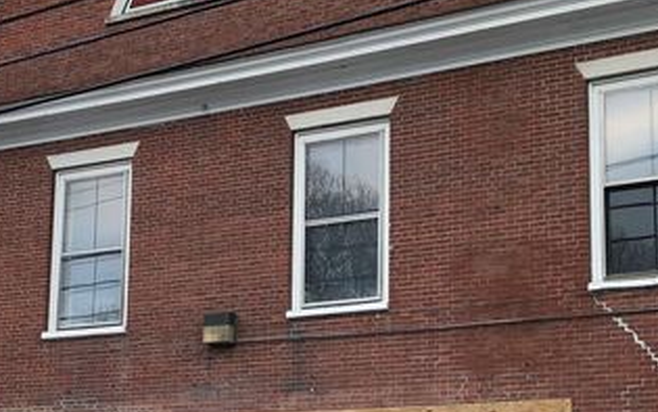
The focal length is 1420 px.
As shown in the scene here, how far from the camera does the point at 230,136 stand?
54.4ft

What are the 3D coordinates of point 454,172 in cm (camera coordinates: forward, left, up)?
(1502, -132, 35)

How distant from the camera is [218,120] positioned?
16710 mm

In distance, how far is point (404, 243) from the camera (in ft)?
49.6

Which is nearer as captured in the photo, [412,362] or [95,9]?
[412,362]

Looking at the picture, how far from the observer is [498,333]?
566 inches

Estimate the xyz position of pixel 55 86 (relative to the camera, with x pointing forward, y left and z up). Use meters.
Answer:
(17.95, 3.47, 1.51)

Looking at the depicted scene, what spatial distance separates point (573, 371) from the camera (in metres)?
13.9

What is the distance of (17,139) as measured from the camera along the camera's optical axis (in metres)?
18.0

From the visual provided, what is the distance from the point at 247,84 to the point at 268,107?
36 cm

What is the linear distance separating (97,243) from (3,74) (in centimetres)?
282

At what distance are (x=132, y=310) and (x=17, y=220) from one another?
226 centimetres

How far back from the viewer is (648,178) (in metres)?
14.0

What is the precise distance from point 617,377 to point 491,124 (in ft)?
9.78

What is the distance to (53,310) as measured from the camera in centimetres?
1732

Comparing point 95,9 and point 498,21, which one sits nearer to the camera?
point 498,21

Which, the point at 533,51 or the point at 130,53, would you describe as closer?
the point at 533,51

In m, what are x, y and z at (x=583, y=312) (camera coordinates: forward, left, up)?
(13.99, -2.49, -1.04)

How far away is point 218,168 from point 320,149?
1.30 metres

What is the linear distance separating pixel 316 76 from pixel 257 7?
1.30m

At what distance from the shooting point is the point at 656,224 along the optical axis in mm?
13955
